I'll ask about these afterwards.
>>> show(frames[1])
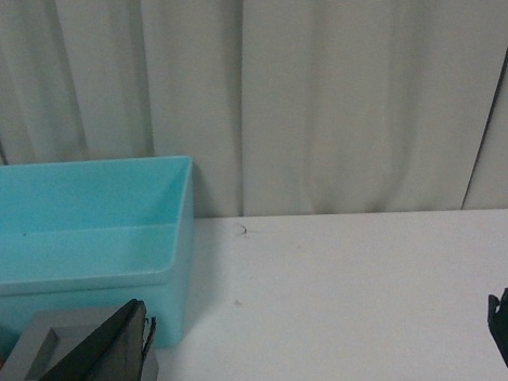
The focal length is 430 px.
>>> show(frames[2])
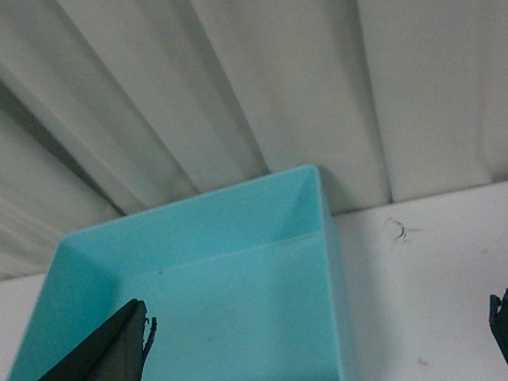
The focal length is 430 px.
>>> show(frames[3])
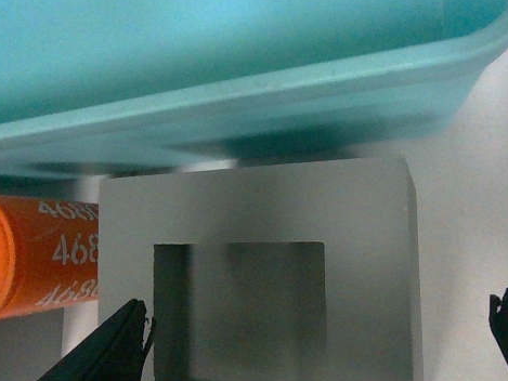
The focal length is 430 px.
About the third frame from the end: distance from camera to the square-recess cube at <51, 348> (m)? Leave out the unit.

0.33

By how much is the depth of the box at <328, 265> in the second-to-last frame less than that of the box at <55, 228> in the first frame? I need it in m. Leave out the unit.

0.25

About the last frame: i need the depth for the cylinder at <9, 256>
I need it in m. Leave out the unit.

0.15

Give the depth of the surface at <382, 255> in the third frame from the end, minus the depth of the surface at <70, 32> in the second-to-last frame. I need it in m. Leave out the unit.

0.19

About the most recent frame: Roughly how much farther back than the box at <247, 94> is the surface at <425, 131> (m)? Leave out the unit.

0.07

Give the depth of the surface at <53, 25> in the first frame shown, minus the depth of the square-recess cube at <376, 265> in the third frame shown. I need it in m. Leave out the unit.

0.39

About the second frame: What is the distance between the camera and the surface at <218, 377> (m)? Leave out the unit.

0.42

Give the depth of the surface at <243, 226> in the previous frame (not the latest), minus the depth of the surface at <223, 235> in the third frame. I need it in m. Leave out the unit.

0.37

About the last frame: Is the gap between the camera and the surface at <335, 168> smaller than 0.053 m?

no

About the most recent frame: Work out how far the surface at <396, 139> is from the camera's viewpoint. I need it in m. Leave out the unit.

0.18

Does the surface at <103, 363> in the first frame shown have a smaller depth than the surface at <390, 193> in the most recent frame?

yes

